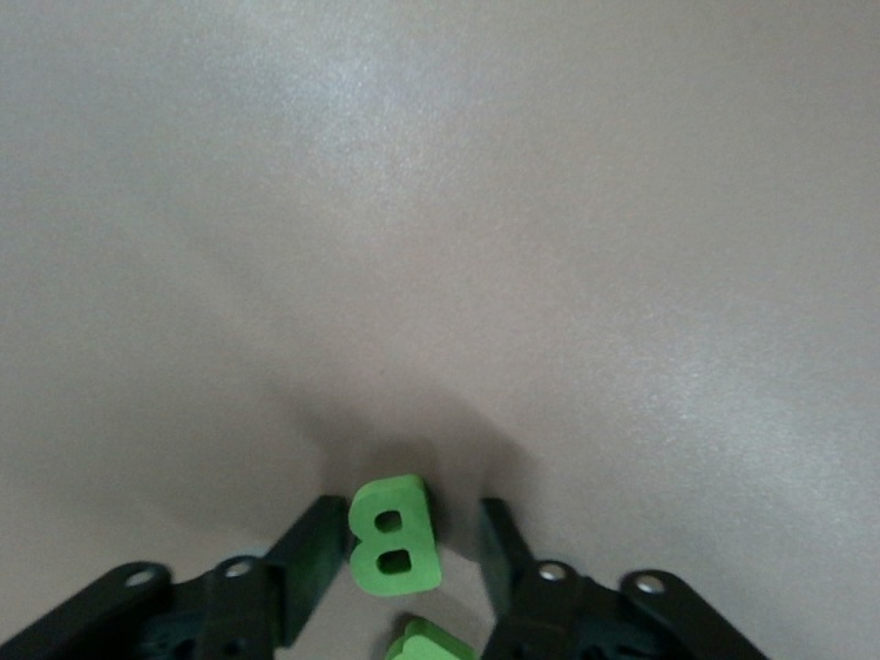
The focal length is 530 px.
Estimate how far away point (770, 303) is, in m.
0.146
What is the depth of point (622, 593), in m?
0.111
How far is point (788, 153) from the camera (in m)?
0.141
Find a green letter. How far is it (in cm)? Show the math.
Location: (395, 560)
Edges: (378, 480), (401, 594)
Size in the image = sqrt((401 - 378)^2 + (594 - 480)^2) = 116 px
Physical size ≈ 3.3 cm
Distance from the camera = focal length * physical size / size in the image = 530 * 3.3 / 116 = 15.1 cm
